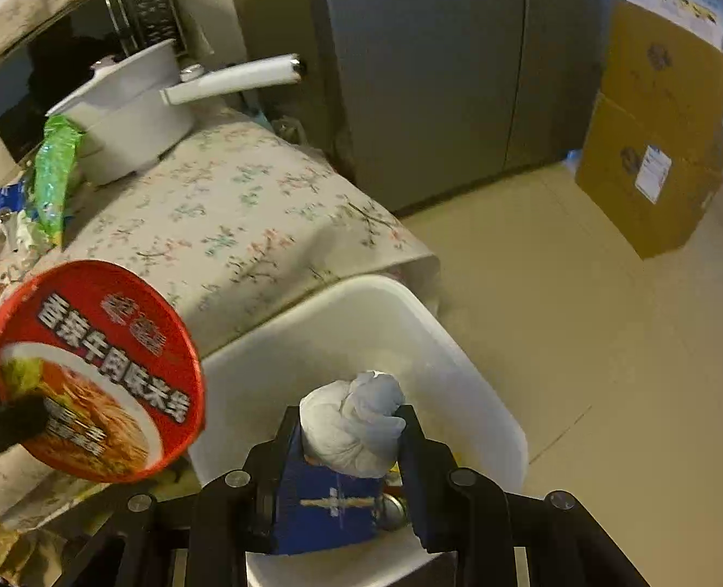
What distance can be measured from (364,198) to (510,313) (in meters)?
0.395

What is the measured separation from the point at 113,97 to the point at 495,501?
0.537 meters

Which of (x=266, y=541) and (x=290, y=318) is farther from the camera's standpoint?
(x=290, y=318)

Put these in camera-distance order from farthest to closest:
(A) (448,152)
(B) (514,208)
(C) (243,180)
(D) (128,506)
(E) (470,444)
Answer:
(B) (514,208) → (A) (448,152) → (C) (243,180) → (E) (470,444) → (D) (128,506)

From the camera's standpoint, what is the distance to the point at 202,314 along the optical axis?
0.814 ft

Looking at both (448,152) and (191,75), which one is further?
(448,152)

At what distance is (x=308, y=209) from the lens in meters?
0.287

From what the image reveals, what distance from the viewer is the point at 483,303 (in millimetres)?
579

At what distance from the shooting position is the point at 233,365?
0.895ft

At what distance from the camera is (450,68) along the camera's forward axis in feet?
1.548

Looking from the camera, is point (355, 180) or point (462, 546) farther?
point (355, 180)

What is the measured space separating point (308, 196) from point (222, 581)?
29.8 centimetres

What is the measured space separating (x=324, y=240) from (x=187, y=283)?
0.399 feet

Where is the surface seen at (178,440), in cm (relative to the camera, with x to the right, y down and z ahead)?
(-9.2, 7.1, 13.6)

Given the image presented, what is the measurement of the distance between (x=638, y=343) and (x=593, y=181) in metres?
0.473

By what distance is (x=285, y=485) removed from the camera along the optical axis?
0.246 feet

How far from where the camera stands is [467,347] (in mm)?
532

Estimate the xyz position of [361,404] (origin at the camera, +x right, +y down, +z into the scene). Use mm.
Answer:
(0, 37, 109)

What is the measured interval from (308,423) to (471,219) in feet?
2.271

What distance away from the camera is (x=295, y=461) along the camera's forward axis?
8.9 cm

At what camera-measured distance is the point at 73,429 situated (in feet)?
0.332

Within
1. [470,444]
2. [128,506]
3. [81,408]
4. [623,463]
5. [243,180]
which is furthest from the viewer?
[623,463]

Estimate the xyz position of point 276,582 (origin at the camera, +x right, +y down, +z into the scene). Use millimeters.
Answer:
(-60, 202, 164)
